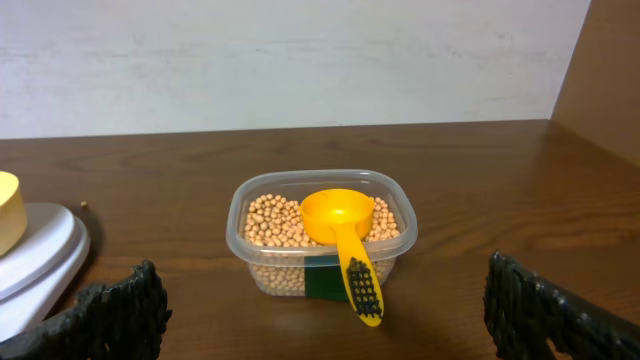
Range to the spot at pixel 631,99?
51.0 cm.
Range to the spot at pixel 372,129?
61.5 cm.
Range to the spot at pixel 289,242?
28.3 cm.
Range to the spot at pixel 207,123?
59.1 cm.
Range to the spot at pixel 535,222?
38.4 cm.
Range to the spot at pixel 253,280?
31.0 cm.
